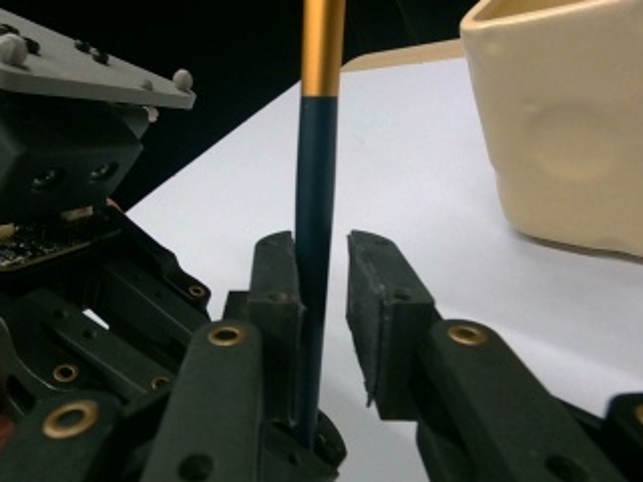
dark blue pencil pixel: [314, 231]
